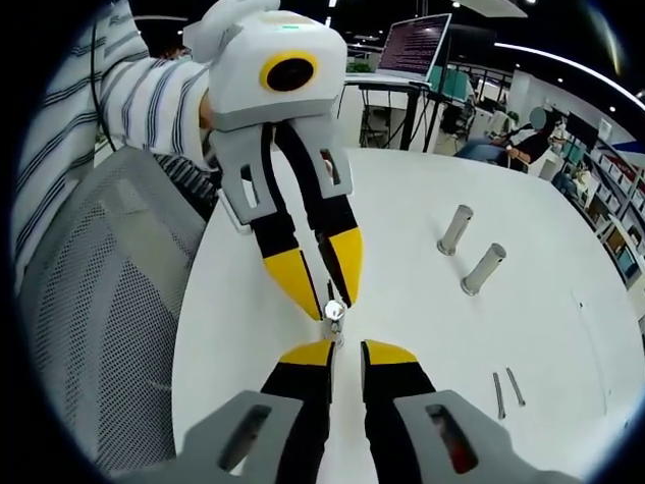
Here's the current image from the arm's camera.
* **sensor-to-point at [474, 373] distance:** 5 in.
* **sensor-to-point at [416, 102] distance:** 23 in.
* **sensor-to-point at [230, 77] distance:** 3 in.
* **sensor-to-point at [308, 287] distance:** 5 in.
